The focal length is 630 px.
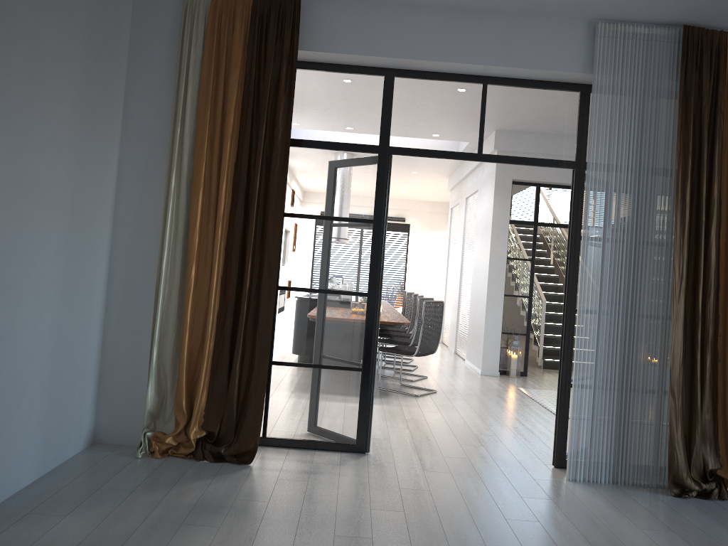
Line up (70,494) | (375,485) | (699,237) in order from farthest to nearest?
(699,237) → (375,485) → (70,494)

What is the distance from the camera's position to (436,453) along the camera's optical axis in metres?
4.51

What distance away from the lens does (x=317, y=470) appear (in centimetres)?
393

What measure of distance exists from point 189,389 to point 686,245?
131 inches

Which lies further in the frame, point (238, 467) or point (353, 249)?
point (353, 249)

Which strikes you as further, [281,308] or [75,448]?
[281,308]

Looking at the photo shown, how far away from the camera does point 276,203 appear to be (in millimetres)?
4046

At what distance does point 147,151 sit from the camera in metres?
4.20

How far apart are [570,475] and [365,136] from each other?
2654mm

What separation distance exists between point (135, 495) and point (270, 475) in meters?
0.80

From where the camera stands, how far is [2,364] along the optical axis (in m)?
2.98

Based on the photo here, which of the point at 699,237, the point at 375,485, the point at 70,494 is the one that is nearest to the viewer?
the point at 70,494

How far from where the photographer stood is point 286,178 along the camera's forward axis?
4.42m

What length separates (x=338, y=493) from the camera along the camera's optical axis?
354 centimetres

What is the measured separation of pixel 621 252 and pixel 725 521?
1.68 meters

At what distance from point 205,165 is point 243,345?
3.92ft

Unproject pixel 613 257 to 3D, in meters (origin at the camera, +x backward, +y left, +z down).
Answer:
(-4.16, -1.64, 0.01)

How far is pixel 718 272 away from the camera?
13.6ft

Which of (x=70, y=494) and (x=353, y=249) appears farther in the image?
(x=353, y=249)

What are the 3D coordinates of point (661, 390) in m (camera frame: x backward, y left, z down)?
(-4.13, -1.95, 0.88)

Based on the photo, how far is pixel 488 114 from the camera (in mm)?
4455

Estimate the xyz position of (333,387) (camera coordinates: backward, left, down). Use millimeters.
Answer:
(-4386, 215, 909)

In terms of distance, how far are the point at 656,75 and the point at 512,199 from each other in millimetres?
4650
